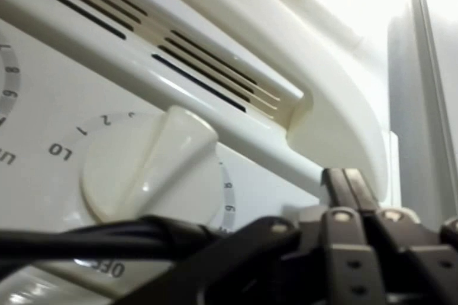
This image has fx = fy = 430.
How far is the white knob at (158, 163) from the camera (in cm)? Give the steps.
True span ≈ 4.8 cm
Edges: (85, 162), (219, 165)
Span in the image = sqrt((219 - 85)^2 + (165 - 162)^2) = 134 px
Depth = focal length * true span / span in the image = 430 * 4.8 / 134 = 15.4 cm
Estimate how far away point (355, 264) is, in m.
0.098
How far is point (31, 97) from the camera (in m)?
0.158
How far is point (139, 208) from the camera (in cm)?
14.7
